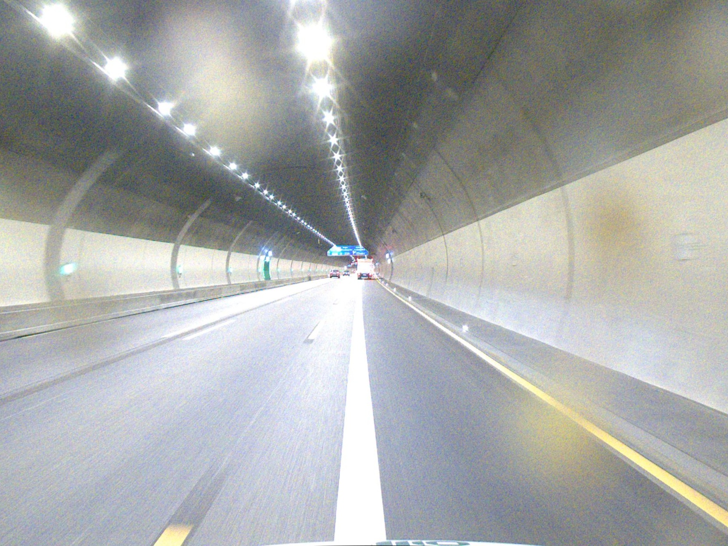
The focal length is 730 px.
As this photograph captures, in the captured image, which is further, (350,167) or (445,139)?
(350,167)

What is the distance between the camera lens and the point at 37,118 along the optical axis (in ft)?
76.2

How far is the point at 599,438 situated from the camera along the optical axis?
6.88m

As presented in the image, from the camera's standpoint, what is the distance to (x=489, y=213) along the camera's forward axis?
2193cm

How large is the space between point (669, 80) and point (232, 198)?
47.6m

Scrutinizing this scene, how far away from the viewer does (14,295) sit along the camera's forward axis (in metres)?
27.0

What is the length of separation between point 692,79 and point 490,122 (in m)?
8.52

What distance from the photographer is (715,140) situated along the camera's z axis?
26.9 ft

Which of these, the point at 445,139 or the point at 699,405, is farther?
the point at 445,139

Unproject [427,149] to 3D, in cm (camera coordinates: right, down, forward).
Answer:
(216, -400, 2489)

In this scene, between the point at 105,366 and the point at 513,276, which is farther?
the point at 513,276

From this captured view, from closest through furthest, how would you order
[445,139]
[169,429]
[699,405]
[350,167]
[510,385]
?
[169,429]
[699,405]
[510,385]
[445,139]
[350,167]

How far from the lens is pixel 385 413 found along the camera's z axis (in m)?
8.10

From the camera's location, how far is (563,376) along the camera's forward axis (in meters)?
10.1

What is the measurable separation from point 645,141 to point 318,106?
2098 cm

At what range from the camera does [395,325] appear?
21.1 meters

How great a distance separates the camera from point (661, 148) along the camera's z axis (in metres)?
9.49

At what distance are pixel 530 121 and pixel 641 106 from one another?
4.62m

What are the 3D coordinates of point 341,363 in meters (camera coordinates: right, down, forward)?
(-0.39, 1.46, 12.44)

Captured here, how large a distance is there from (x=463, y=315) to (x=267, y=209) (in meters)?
48.7

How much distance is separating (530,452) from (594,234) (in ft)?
23.9

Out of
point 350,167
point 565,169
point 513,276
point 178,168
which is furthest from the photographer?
point 350,167

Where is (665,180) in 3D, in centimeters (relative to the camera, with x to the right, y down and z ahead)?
(399, -117, 965)
